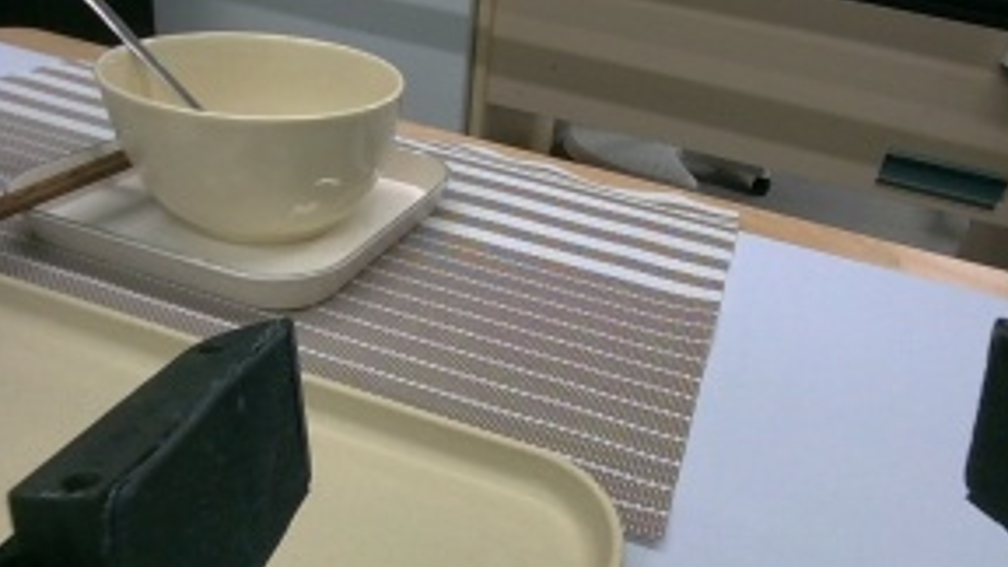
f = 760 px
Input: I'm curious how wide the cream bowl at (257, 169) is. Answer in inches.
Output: Looks like 4.0 in.
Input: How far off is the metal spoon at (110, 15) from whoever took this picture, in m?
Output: Roughly 0.321 m from the viewpoint.
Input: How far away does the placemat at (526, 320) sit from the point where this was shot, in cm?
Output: Approximately 31.1 cm.
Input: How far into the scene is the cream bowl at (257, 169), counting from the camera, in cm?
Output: It's about 28.5 cm away.
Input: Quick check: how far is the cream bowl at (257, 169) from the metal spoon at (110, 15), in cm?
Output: Estimated: 11.3 cm.
